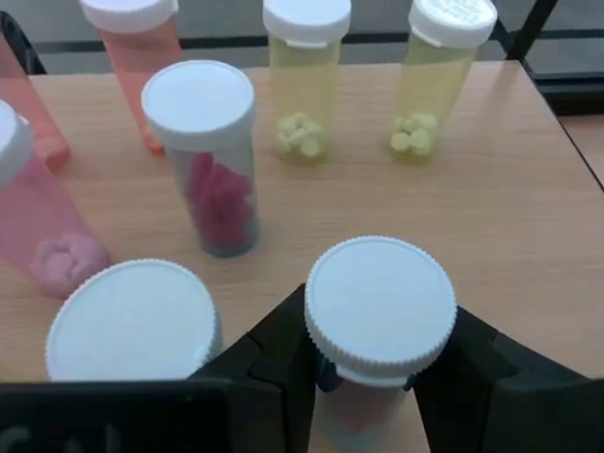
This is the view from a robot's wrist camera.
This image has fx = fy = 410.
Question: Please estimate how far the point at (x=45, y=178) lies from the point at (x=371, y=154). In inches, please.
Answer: Around 4.7 in, point to point.

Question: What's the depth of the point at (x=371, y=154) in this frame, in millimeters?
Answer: 174 mm, roughly.

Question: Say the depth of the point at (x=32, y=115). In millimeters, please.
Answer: 147 mm.

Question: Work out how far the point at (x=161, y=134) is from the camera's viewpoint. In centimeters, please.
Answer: The depth is 9.4 cm.

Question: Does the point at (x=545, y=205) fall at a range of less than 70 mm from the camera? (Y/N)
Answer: N

